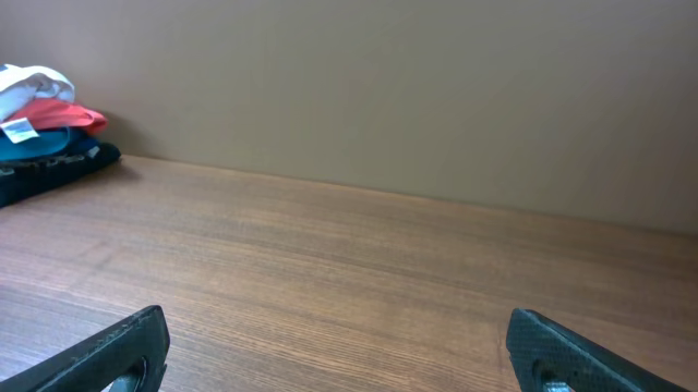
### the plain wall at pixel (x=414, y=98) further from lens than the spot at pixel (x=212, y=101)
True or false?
false

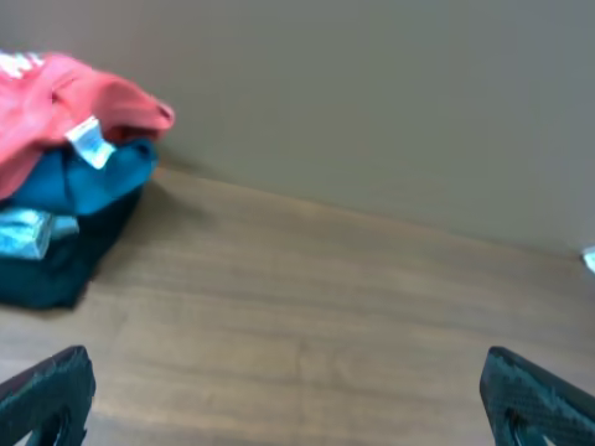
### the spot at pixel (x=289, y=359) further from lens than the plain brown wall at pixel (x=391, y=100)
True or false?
false

